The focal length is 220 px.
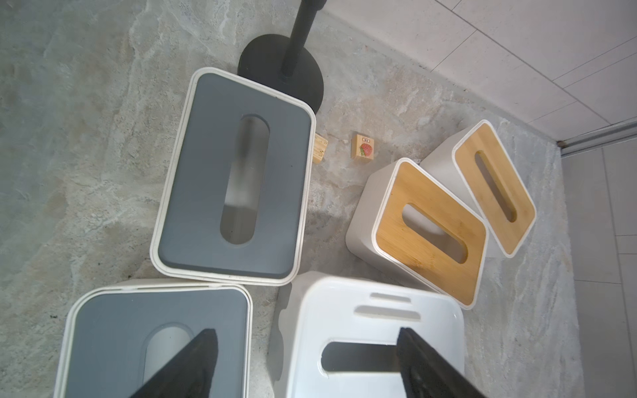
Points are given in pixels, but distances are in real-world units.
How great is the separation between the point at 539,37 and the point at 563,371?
0.564 m

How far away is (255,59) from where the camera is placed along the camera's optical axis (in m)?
0.271

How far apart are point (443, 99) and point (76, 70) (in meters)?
0.516

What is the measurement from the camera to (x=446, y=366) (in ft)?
0.228

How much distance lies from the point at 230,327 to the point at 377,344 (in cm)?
13.1

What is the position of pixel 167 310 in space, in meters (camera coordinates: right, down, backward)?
(-0.110, 0.073, -0.171)

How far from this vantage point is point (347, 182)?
0.310 metres

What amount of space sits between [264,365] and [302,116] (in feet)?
0.829

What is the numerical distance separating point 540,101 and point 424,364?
0.634 metres

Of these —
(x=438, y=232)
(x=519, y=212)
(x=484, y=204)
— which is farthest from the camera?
(x=519, y=212)

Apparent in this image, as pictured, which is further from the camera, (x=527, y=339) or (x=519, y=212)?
(x=527, y=339)

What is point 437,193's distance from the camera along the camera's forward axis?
28.8cm

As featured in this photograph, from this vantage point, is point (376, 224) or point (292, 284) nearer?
point (292, 284)

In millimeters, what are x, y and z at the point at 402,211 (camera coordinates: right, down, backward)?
(115, 3, -276)

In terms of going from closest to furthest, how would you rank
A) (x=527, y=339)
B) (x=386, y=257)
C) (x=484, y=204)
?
(x=386, y=257), (x=484, y=204), (x=527, y=339)

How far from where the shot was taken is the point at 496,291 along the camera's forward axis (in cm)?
38.8

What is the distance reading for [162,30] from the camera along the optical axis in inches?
9.82

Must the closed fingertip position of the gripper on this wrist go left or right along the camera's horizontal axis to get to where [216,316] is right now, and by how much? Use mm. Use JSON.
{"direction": "left", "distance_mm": 77}

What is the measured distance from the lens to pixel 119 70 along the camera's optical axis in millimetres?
230

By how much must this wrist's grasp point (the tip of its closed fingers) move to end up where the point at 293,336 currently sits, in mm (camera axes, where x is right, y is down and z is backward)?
(-13, 45, -83)

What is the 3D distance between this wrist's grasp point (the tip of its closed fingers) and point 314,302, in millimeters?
90

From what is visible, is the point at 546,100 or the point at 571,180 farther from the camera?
the point at 571,180

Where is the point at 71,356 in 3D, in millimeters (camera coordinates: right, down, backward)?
(-160, 92, -149)

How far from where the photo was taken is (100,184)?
8.32 inches

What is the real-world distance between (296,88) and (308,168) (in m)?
0.121

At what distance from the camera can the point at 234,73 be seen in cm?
27.3

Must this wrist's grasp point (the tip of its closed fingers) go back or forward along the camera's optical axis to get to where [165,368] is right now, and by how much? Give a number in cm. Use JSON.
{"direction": "back", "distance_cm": 2.6}
